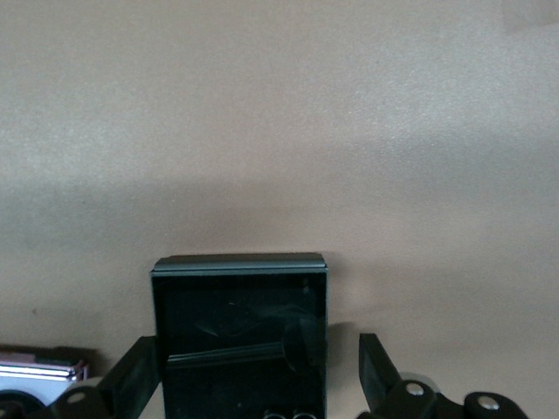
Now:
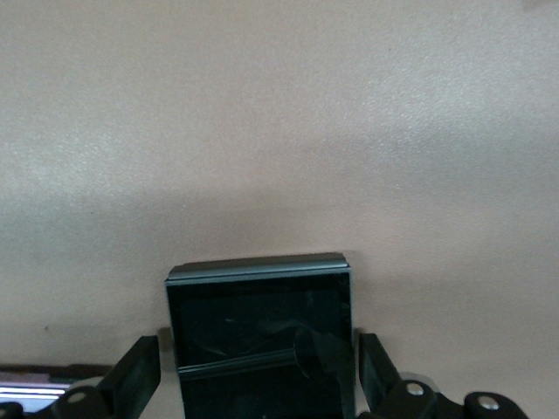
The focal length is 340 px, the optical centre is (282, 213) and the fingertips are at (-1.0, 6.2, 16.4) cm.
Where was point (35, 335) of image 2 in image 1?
[23, 317]
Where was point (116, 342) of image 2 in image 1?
[102, 327]
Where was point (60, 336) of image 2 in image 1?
[47, 319]
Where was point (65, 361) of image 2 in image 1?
[50, 343]
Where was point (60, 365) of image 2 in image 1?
[46, 347]
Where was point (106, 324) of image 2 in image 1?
[93, 309]
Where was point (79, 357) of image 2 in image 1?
[64, 340]
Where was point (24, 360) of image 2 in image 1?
[11, 341]
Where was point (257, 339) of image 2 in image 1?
[239, 332]
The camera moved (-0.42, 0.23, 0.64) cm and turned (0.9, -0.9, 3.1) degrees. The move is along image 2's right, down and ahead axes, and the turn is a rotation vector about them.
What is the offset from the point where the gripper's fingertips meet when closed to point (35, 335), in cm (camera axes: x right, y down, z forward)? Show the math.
In image 1: (23, 317)
Lens distortion: small
With the camera's turn undone = (23, 317) rotated by (-0.9, 0.9, -3.1) degrees = (36, 335)
Parallax in x = 36 - 35 = 1 px, too small to triangulate
Depth ~ 14.5 cm
Right of the camera ~ -10.7 cm
Down from the camera ~ 5.3 cm
Offset = (right, down, depth) - fingertips = (-10.7, 5.3, 14.5) - (-1.0, 6.2, 16.4) = (-9.7, -0.9, -1.9) cm
Is that point where the fingertips would close? no
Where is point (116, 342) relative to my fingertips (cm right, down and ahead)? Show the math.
In image 1: (102, 327)
Lens distortion: small
With the camera's turn undone = (102, 327) rotated by (-0.9, 0.9, -3.1) degrees = (114, 341)
Parallax in x = 114 - 116 = -2 px, too small to triangulate
Depth ~ 14.6 cm
Right of the camera = (x - centre x) * depth / focal length = (116 - 282) * 14.6 / 340 = -7.1 cm
Down from the camera = (y - centre y) * depth / focal length = (342 - 213) * 14.6 / 340 = 5.5 cm
Offset = (right, down, depth) - fingertips = (-7.1, 5.5, 14.6) - (-1.0, 6.2, 16.4) = (-6.1, -0.7, -1.8) cm
Is that point where the fingertips would close? no
